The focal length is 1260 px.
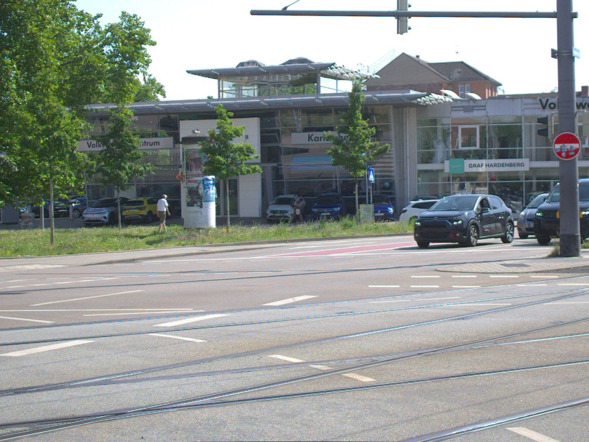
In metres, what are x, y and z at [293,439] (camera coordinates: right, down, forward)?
(-0.01, 1.38, 8.02)

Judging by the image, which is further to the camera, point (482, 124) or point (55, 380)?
point (482, 124)

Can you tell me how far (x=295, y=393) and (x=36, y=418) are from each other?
2.12 m

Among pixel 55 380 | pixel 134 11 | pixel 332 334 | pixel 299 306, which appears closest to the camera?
pixel 55 380

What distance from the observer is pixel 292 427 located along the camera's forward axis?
8.40 metres

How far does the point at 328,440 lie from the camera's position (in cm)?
794

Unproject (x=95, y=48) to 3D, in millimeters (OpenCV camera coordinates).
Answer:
(-8591, -7409, 54360)

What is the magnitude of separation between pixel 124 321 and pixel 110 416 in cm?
693

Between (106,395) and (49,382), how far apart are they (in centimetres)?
101

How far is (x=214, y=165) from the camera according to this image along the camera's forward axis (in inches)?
2110

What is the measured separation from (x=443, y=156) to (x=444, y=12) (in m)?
49.0

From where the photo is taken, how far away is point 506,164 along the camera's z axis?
251 feet

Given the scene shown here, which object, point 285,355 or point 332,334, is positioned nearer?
point 285,355

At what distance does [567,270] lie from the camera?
930 inches

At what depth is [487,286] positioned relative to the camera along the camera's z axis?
20.7m

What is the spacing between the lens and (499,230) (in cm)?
3602

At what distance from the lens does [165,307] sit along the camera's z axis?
693 inches

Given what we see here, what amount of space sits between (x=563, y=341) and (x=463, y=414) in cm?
454

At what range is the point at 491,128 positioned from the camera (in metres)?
76.9

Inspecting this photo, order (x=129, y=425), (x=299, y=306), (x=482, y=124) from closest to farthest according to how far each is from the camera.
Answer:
(x=129, y=425), (x=299, y=306), (x=482, y=124)

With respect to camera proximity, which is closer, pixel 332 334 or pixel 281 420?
pixel 281 420

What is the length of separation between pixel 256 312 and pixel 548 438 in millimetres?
9173

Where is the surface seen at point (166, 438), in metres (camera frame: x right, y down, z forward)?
(-0.83, 1.40, 8.17)
